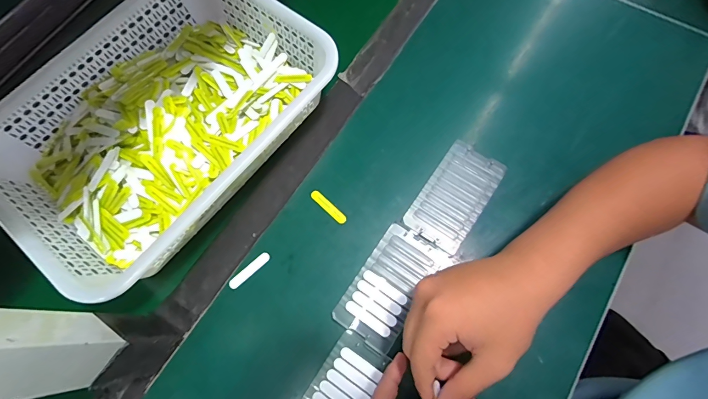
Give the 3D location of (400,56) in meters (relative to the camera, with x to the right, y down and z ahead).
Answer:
(0.061, -0.187, 0.471)

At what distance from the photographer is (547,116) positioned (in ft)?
1.52

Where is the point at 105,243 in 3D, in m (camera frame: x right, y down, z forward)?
(-0.269, 0.047, 0.389)

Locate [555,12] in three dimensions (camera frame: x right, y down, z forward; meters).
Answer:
(0.280, -0.259, 0.498)

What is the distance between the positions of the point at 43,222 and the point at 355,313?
0.34m

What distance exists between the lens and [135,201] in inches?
15.39

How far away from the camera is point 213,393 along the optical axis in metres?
0.35

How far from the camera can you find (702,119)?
2.297 feet

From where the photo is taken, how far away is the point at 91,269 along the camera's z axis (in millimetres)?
358

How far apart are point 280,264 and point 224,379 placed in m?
0.12

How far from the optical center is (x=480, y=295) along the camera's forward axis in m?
0.26

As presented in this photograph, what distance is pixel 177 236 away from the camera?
0.37 metres

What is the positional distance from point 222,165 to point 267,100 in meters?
0.10

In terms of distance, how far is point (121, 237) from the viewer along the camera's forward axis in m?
0.39

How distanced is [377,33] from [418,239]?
0.952ft

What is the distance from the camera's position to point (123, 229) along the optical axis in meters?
0.39

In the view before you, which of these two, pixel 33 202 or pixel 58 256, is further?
pixel 33 202

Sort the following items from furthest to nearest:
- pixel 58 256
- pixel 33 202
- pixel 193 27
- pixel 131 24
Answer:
pixel 193 27 > pixel 131 24 > pixel 33 202 > pixel 58 256

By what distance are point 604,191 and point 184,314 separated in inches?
16.83

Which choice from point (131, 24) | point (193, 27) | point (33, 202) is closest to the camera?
point (33, 202)

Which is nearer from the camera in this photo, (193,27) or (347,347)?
(347,347)

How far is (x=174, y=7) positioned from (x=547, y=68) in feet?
1.62

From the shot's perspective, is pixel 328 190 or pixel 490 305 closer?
pixel 490 305
